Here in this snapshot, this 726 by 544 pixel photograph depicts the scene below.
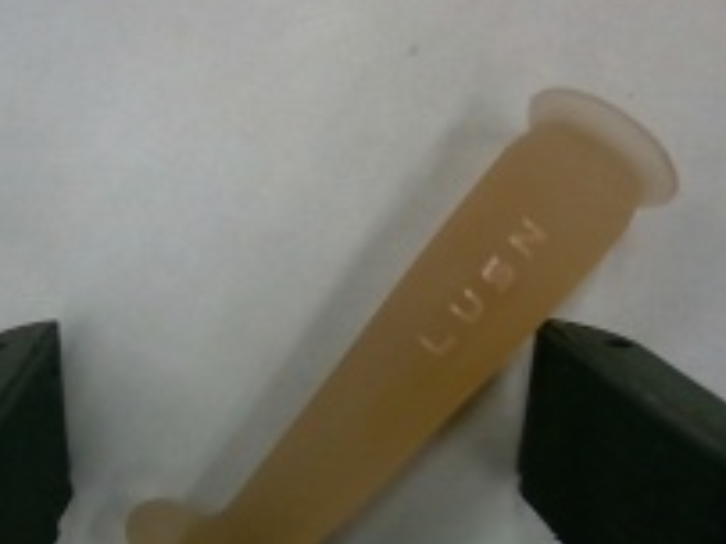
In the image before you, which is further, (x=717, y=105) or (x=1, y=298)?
(x=717, y=105)

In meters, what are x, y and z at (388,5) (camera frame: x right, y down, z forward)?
(0.003, -0.037, 0.112)

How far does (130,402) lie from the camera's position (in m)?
0.099

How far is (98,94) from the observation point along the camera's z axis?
4.07 inches

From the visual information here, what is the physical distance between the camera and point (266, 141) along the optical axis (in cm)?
10.7

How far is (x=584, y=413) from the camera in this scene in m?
0.084

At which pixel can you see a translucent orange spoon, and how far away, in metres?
[455, 309], 0.103 metres

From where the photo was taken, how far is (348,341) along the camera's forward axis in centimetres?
10.6

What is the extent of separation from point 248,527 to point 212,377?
0.066 feet

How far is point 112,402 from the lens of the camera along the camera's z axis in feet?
0.325

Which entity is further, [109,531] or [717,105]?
[717,105]

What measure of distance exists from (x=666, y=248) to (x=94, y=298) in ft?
0.258

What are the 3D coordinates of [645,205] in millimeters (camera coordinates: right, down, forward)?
(38, -9, 115)

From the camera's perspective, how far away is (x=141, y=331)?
0.101m

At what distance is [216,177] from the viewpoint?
105mm

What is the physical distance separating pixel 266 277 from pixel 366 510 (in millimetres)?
34

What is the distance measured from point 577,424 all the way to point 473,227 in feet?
0.105
